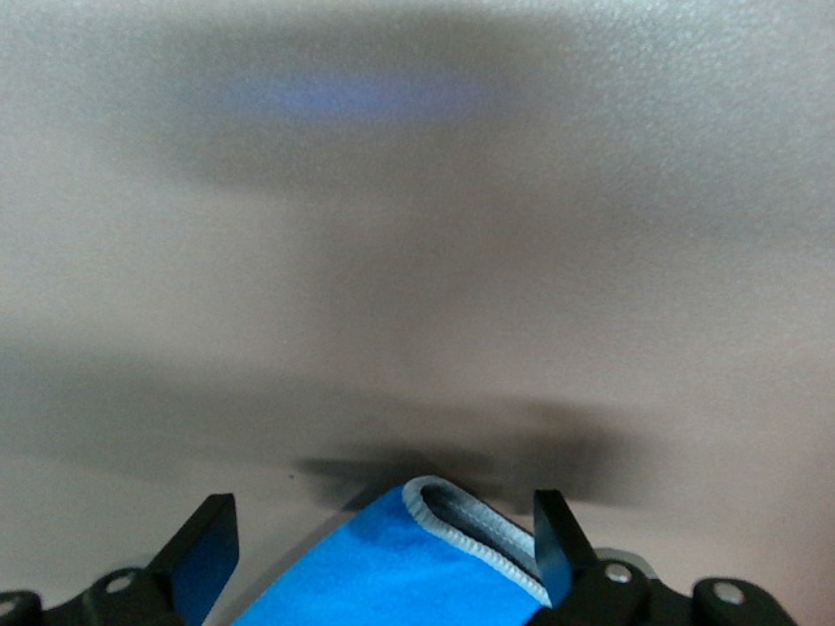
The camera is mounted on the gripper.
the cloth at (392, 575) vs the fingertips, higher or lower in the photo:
Lower
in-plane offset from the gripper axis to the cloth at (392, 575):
Right 0.2cm, down 2.2cm
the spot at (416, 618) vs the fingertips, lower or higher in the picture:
Lower
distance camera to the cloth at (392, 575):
15.9cm
